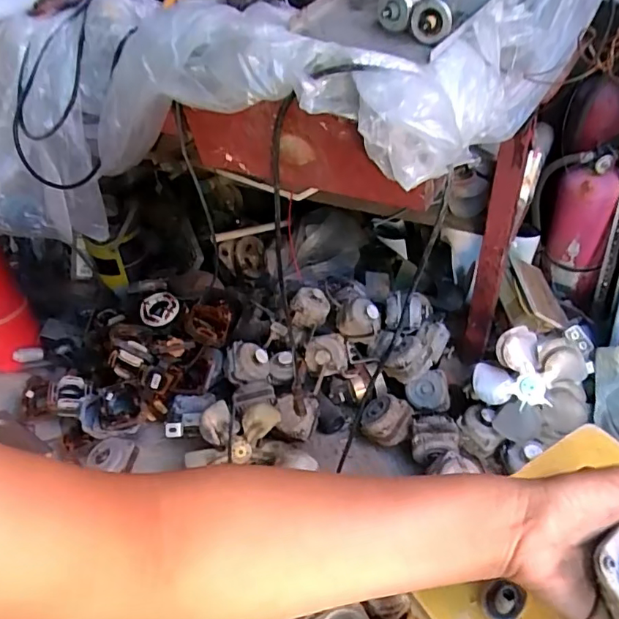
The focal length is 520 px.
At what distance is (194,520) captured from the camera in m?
0.28

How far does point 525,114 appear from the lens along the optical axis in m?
0.66

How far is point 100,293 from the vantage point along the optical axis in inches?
54.43

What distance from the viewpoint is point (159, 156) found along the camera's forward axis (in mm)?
1168

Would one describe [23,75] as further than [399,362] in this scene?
No

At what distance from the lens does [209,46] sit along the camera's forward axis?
57.2cm

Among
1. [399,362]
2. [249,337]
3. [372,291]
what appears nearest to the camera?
[399,362]

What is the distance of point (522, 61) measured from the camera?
2.068 feet

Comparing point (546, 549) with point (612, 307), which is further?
point (612, 307)

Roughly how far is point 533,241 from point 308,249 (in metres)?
0.52

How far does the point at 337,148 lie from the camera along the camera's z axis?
58.7 centimetres

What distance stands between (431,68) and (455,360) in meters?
0.69

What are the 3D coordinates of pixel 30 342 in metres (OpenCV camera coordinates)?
(-0.624, 0.073, 1.154)

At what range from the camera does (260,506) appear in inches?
11.40

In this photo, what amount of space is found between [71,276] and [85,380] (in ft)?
1.33

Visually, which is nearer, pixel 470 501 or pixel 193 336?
pixel 470 501

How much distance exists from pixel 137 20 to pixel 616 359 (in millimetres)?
908

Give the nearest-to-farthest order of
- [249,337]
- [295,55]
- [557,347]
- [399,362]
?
[295,55]
[557,347]
[399,362]
[249,337]

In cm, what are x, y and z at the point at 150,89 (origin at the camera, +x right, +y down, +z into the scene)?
(-18.8, -26.0, 61.1)

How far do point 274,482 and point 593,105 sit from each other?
105.7 cm

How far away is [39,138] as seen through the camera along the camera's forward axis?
0.69 meters

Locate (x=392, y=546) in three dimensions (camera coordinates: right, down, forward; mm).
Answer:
(47, 133, 291)

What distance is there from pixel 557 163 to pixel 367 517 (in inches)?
37.09
